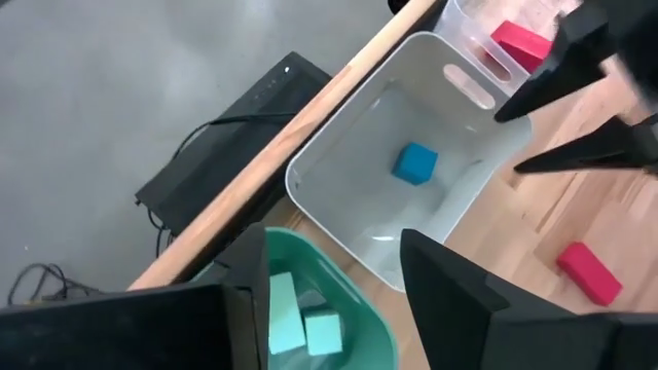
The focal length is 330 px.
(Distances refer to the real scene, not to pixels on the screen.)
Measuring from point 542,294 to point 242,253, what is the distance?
0.36 m

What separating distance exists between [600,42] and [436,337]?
0.699 ft

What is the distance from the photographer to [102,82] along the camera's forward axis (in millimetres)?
1211

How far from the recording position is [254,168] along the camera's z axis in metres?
0.32

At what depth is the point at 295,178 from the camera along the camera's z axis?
0.949 feet

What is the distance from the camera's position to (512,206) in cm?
35.5

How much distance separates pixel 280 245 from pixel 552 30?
0.42 m

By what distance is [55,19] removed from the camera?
1227 millimetres

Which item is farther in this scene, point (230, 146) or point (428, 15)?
point (230, 146)

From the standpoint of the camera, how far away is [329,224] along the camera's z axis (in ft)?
1.06

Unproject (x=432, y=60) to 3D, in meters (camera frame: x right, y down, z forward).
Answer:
(0.094, -0.119, 0.308)

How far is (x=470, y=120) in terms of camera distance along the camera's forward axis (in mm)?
332

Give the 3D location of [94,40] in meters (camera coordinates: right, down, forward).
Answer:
(-0.889, -0.553, 1.235)

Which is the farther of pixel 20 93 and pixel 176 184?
pixel 20 93

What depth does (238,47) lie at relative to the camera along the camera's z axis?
131.3 cm

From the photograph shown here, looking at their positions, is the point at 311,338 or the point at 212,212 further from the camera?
the point at 212,212

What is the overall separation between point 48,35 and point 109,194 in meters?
0.65

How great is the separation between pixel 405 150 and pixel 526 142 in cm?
10.3

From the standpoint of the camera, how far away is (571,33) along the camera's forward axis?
19.4 cm

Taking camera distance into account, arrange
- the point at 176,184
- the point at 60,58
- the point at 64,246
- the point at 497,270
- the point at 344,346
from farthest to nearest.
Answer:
the point at 60,58 > the point at 64,246 > the point at 176,184 > the point at 497,270 > the point at 344,346

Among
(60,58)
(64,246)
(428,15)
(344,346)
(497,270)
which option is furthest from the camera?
(60,58)

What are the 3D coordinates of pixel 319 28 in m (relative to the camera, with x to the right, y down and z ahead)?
(-0.050, -0.664, 1.380)

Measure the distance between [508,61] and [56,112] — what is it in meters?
1.44
